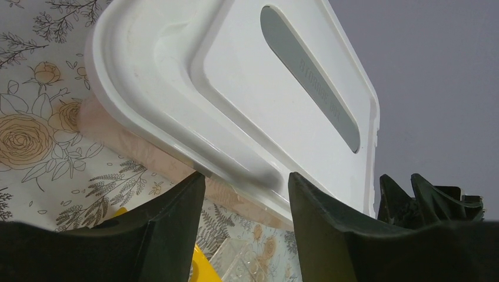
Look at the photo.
**Question:** Which side edge of the image, left or right, would the floral-print table cover near (56, 165) reach first if pushed sideways along the shortest route out?
**Answer:** left

**Question:** Which side of centre, left or right, is the only one the part of the floral-print table cover near (56, 165) is present in?
**Answer:** left

